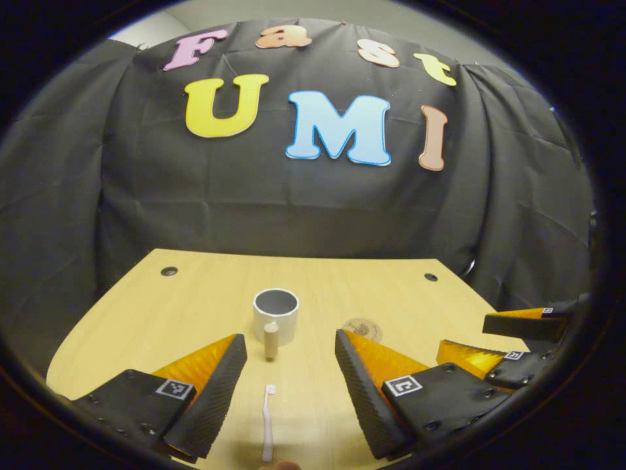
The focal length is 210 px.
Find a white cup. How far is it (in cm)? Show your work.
Position in the image: (274, 302)
Edges: (253, 312), (296, 320)
Span in the image = sqrt((296 - 253)^2 + (320 - 312)^2) = 44 px
Physical span ≈ 7.8 cm
Distance from the camera = focal length * physical span / span in the image = 210 * 7.8 / 44 = 37.2 cm
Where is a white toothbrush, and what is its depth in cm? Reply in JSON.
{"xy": [269, 387], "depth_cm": 26.5}
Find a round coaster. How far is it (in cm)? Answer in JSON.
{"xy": [362, 327], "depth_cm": 43.1}
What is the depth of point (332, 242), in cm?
79.3
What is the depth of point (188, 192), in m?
0.706
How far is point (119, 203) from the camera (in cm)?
70.5
